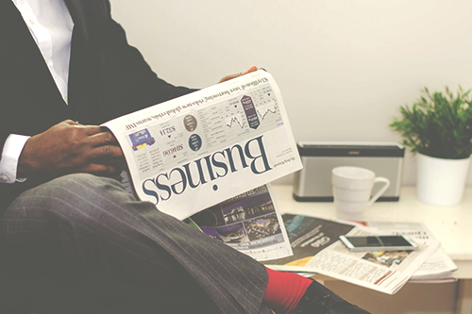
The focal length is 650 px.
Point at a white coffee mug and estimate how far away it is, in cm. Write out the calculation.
Position in the image: (355, 190)
Opposite edges: (337, 217), (369, 170)
Size in pixels = sqrt((369 - 337)^2 + (217 - 170)^2) = 57 px
Actual size ≈ 13.0 cm
Depth = focal length * actual size / size in pixels = 650 * 13.0 / 57 = 148.2 cm
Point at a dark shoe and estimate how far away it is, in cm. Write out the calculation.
Position in the image: (325, 302)
Opposite edges: (301, 298), (369, 313)
Size in pixels = sqrt((369 - 301)^2 + (313 - 298)^2) = 70 px
Actual size ≈ 12.5 cm
Depth = focal length * actual size / size in pixels = 650 * 12.5 / 70 = 116.1 cm
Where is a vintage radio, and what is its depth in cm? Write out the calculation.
Position in the image: (345, 157)
Opposite edges: (295, 173), (402, 160)
Size in pixels = sqrt((402 - 295)^2 + (173 - 160)^2) = 108 px
Actual size ≈ 26.3 cm
Depth = focal length * actual size / size in pixels = 650 * 26.3 / 108 = 158.3 cm
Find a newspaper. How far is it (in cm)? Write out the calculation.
Position in the image: (209, 144)
Opposite edges: (129, 167), (288, 122)
Size in pixels = sqrt((288 - 129)^2 + (167 - 122)^2) = 165 px
Actual size ≈ 30.5 cm
Depth = focal length * actual size / size in pixels = 650 * 30.5 / 165 = 120.2 cm
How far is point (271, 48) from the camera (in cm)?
161.6
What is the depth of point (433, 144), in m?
1.583
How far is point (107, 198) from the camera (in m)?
1.071
